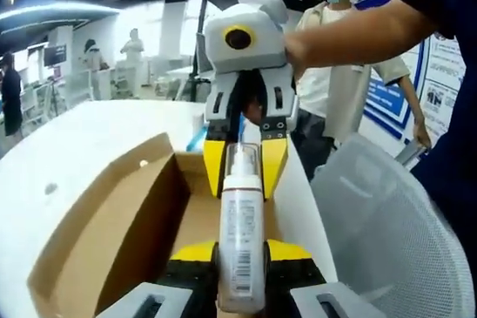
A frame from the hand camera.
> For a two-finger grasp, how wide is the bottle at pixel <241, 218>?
Roughly 27 millimeters
